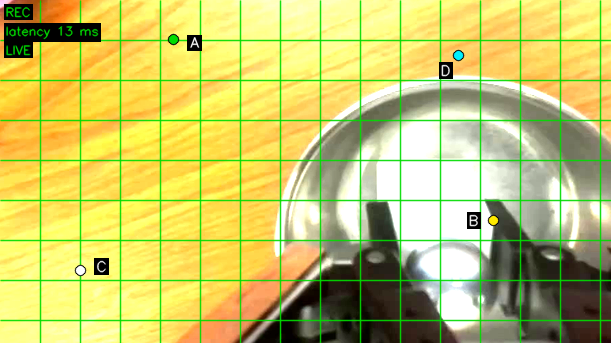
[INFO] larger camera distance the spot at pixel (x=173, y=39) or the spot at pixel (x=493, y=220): The spot at pixel (x=173, y=39)
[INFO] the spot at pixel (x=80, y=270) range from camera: 10.4 inches
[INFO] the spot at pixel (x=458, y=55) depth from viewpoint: 7.3 inches
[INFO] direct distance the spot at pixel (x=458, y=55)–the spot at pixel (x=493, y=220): 2.8 inches
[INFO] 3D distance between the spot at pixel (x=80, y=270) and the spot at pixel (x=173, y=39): 5.1 inches
